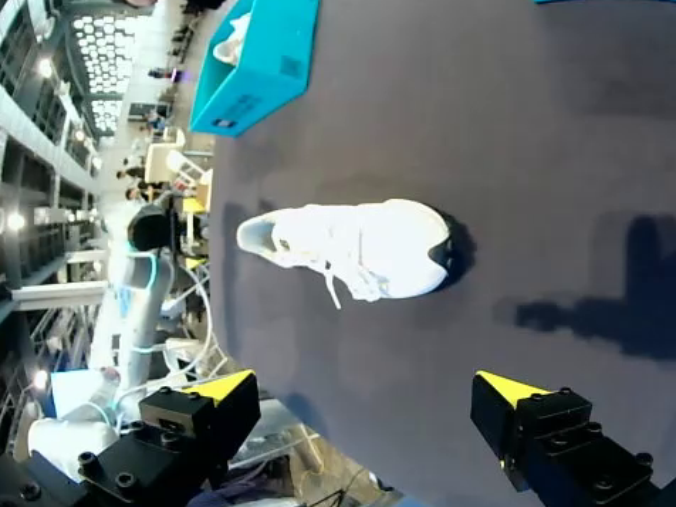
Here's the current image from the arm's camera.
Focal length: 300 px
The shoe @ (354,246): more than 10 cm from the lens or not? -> Yes.
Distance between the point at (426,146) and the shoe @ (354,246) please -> 14.0 cm.
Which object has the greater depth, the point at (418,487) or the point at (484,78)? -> The point at (418,487).
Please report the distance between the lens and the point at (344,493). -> 171.1 cm.
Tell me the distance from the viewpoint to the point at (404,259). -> 26.1 cm.
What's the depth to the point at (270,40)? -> 42.5 cm.
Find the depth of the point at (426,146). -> 30.7 cm.
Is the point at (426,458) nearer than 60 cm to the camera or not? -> Yes.
